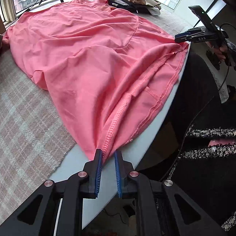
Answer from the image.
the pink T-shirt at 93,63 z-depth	16.9cm
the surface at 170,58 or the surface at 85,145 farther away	The surface at 170,58
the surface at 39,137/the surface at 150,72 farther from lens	The surface at 150,72
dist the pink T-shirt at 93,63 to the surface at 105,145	13.3cm
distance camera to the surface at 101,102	15.8cm
